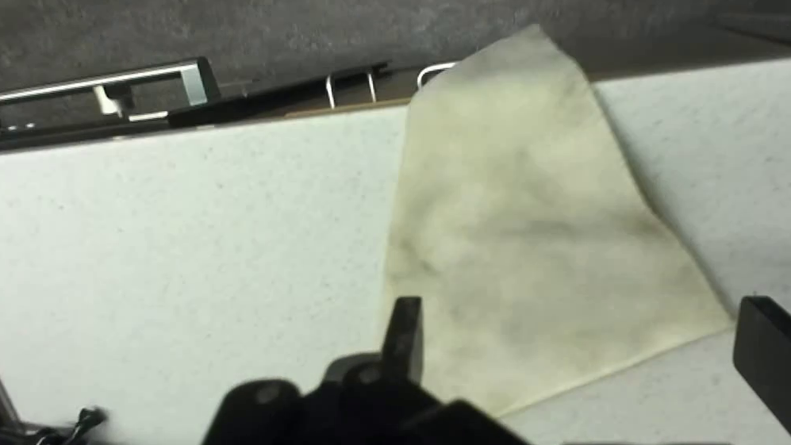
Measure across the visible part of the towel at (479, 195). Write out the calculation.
Real size: about 20.4 cm
Edge pixels: (417, 93), (591, 381)
Size in pixels = sqrt((591 - 417)^2 + (381 - 93)^2) = 336 px
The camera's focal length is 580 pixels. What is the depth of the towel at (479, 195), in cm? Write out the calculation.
Distance from the camera = focal length * real size / size in pixels = 580 * 20.4 / 336 = 35.2 cm
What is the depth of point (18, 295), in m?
0.485
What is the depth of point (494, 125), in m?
0.325
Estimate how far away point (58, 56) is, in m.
1.515
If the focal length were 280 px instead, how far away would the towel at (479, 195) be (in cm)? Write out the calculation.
Distance from the camera = focal length * real size / size in pixels = 280 * 20.4 / 336 = 17.0 cm
